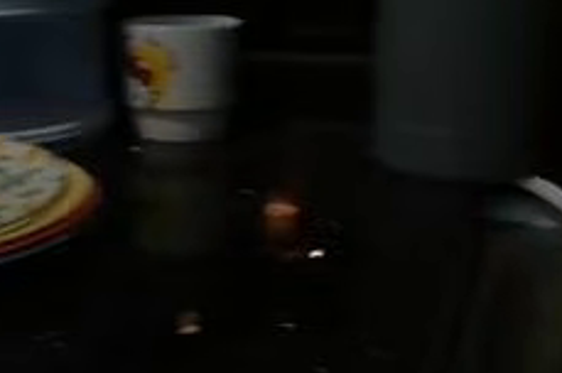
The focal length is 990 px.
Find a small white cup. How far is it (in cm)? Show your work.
Position in the image: (180, 74)
Edges: (126, 78), (234, 78)
Size in the image = 234 − 126 = 108 px
True size ≈ 7.6 cm
Distance from the camera = focal length × true size ÷ size in the image = 990 × 7.6 ÷ 108 = 69.7 cm
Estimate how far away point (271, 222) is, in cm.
54.8
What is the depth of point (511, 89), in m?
0.597
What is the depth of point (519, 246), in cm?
60.6
